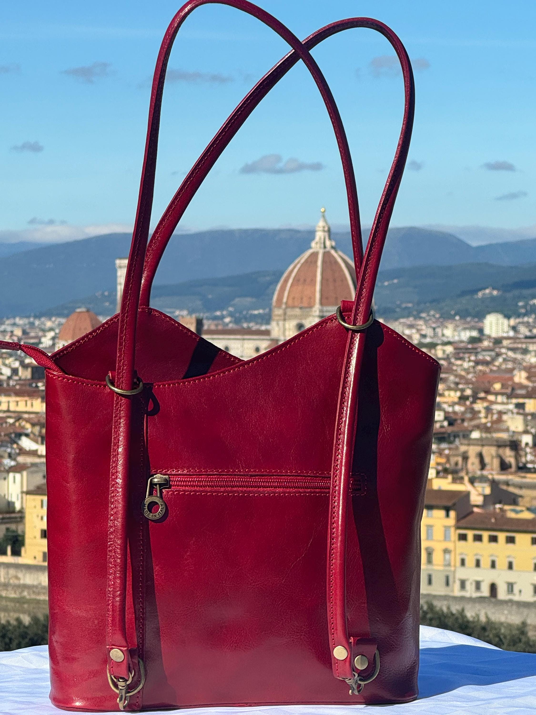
To pick up the brass ring hardware at (124,685), how wide is it across?
1. 8 cm 2. 14 cm 3. 5 cm 4. 3 cm
4. 3 cm
To pick up the bag's front panel at (247,530), how wide is it across?
1. 67 cm 2. 31 cm 3. 15 cm 4. 7 cm
2. 31 cm
Camera distance of the bag's front panel at (247,530)?
1. 80 cm 2. 46 cm 3. 141 cm
3. 141 cm
